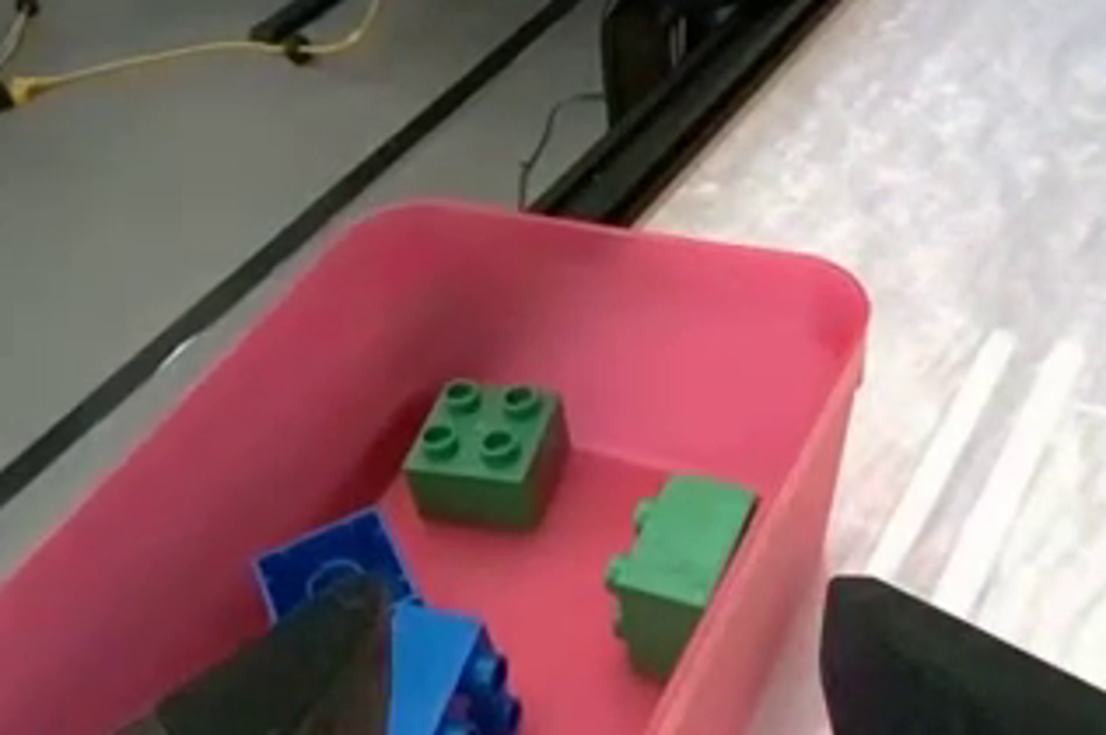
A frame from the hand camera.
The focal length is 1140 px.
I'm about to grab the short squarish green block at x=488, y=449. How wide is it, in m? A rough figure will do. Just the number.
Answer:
0.04
